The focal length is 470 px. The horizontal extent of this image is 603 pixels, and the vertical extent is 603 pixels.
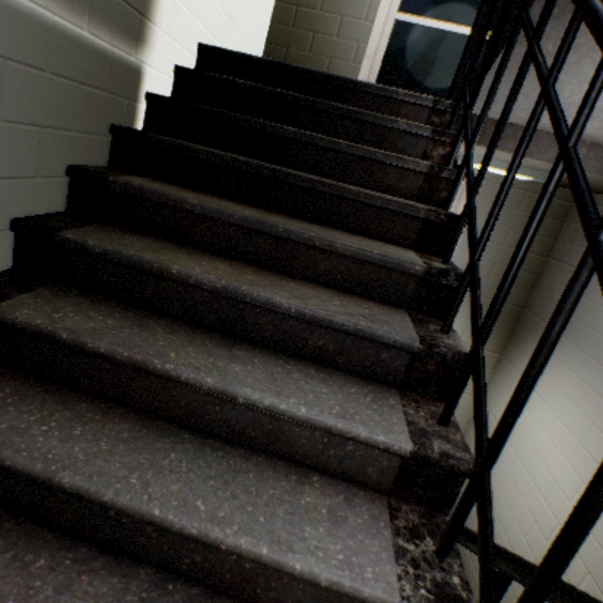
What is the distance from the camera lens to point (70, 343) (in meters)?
1.18

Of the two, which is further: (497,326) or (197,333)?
(497,326)

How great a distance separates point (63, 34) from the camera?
144 centimetres

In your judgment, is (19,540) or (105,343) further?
(105,343)

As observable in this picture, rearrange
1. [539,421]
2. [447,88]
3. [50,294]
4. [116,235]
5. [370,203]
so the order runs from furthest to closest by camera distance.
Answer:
[447,88] > [539,421] > [370,203] > [116,235] > [50,294]

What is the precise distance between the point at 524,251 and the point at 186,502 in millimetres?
985

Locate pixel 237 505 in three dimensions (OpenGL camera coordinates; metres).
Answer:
(-0.15, -0.46, -1.04)

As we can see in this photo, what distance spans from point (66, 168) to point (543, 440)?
371cm

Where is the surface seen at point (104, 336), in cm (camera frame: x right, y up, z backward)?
(-55, -10, -123)

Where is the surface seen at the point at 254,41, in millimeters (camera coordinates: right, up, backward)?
(-413, 2144, -3897)

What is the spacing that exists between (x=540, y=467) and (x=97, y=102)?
3740 millimetres

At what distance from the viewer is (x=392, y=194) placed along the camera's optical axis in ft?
7.30

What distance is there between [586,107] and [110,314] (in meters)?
1.31

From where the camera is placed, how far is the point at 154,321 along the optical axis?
142cm

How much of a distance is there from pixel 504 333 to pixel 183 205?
3994mm

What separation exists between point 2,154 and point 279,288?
0.94 meters

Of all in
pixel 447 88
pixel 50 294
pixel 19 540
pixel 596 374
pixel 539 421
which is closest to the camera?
pixel 19 540

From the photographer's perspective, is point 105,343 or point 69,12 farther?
point 69,12

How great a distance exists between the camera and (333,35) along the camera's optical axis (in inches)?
167

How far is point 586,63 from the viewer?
220 cm

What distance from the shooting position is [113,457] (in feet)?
3.44

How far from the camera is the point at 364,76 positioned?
4279 mm

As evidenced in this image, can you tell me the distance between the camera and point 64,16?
1427mm
